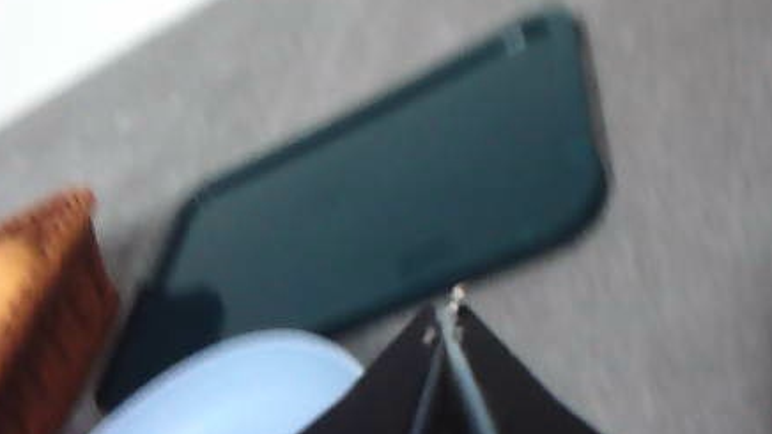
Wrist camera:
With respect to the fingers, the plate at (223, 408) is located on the left.
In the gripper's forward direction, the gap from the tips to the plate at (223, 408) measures 0.164 m.
